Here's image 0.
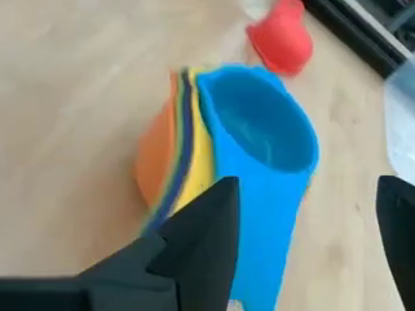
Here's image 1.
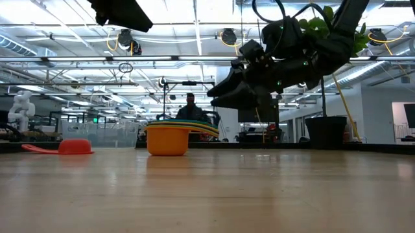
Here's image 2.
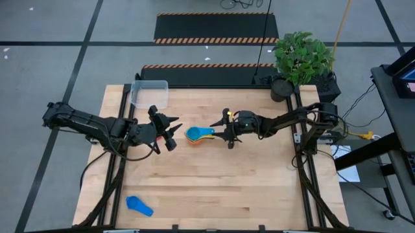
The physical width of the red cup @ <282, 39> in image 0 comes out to 0.056 metres.
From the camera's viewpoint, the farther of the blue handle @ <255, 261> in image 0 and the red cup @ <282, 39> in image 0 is the red cup.
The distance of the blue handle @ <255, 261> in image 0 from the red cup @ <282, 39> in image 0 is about 0.239 metres.
